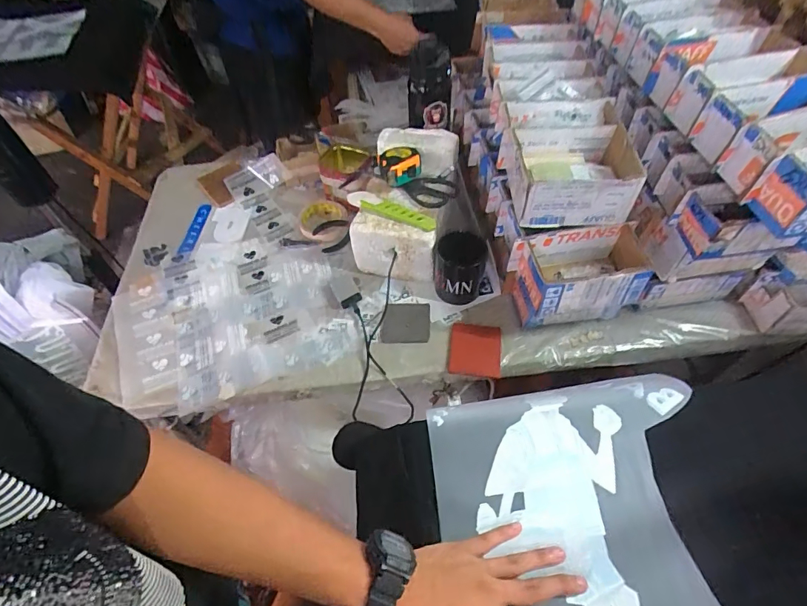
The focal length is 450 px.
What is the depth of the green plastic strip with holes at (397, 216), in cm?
72.6
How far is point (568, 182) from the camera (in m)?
0.61
